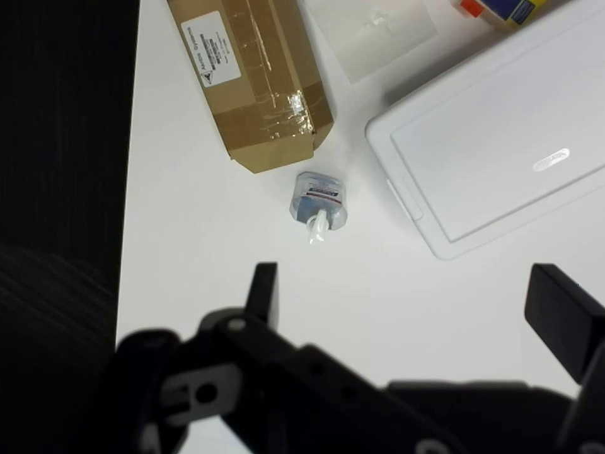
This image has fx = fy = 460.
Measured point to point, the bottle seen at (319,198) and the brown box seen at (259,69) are 6.7 inches apart.
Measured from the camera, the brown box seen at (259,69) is 21.7 inches away.
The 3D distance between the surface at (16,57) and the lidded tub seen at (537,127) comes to 56.4 inches.
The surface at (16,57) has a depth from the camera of 53.5 inches.
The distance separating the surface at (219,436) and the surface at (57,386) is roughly 53.5 inches.
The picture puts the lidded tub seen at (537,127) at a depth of 19.7 inches.
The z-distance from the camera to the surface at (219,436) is 32.7 inches.
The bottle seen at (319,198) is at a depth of 22.3 inches.
